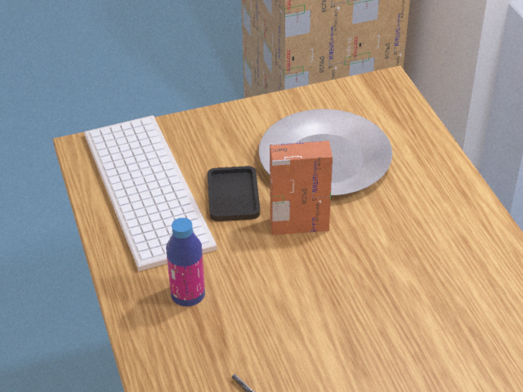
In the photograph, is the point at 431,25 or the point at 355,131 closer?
the point at 355,131

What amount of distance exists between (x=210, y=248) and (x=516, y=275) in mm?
483

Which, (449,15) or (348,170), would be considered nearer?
(348,170)

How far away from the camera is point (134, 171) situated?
1.780m

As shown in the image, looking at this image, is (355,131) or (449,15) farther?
(449,15)

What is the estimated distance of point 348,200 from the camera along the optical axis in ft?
5.730

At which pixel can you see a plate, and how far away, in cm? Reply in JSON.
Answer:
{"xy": [348, 142], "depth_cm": 185.2}

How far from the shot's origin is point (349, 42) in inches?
112.45

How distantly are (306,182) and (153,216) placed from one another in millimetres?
267

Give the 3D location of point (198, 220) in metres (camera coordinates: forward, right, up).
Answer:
(1.691, -0.103, -0.039)

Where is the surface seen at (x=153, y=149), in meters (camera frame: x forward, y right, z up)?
(1.829, -0.191, 0.083)

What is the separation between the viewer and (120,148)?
1827 mm

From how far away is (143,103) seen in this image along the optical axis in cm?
343.1

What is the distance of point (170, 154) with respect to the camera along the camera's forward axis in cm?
181.7

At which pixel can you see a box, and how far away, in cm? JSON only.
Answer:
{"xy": [300, 187], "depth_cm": 162.1}

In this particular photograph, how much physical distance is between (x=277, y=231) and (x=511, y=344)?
1.348ft

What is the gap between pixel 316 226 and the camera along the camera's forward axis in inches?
66.26

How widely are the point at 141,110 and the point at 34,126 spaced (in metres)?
0.348

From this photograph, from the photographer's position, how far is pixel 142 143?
1.836m
